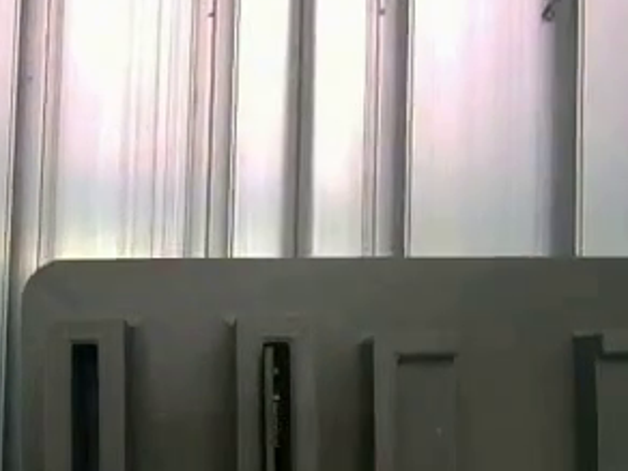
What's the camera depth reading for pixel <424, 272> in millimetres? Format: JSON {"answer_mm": 188}
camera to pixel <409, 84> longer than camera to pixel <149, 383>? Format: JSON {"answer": true}
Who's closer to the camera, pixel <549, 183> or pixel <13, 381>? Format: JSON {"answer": "pixel <13, 381>"}
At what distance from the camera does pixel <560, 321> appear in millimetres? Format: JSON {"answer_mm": 191}
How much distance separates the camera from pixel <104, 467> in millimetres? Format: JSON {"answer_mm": 152}
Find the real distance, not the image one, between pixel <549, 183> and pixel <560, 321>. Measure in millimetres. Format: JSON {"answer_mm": 34}
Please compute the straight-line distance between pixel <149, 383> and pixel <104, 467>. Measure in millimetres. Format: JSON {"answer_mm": 27}
